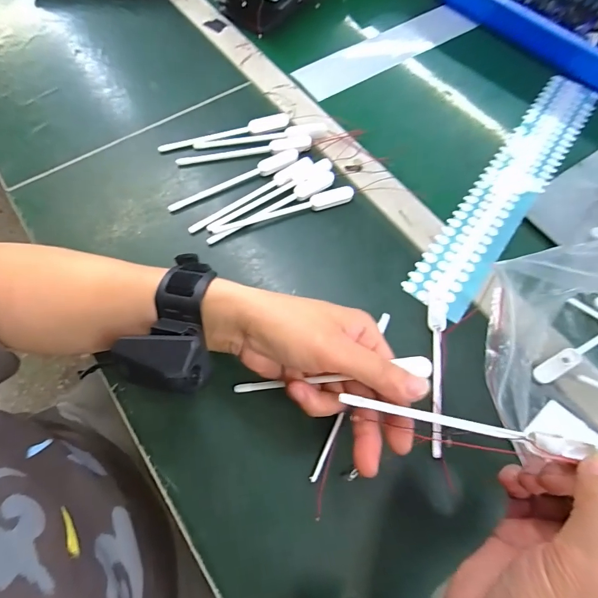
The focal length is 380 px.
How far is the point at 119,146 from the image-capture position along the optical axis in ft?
1.330

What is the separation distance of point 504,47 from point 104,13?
54.1 cm

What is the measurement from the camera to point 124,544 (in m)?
0.305

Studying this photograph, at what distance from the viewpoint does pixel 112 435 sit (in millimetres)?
433

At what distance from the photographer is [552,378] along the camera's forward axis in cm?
32.0

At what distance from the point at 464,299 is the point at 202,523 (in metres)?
0.283

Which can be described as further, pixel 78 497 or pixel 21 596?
pixel 78 497

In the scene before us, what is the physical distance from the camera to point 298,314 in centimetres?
23.7

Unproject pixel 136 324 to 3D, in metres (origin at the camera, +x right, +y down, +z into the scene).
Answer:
(-0.116, 0.018, 0.265)

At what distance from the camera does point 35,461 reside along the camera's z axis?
28.0 centimetres

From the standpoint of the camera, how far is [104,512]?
1.022 ft

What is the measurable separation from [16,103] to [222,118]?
0.242m

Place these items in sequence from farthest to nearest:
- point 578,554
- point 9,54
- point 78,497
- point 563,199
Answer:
point 9,54 > point 563,199 > point 78,497 > point 578,554

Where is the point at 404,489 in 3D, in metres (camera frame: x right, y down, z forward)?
(0.077, 0.140, 0.284)

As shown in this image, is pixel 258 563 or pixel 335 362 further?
pixel 258 563

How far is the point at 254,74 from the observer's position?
464 mm

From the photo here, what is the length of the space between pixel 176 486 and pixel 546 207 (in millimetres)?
427

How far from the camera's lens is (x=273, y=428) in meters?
0.300

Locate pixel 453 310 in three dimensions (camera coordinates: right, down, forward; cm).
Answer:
(13.9, 1.0, 34.7)

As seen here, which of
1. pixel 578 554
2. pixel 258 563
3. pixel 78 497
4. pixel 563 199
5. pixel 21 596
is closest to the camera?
pixel 578 554

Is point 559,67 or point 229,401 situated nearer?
point 229,401

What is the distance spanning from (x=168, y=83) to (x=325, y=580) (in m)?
0.526

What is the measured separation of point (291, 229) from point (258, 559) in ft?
0.902
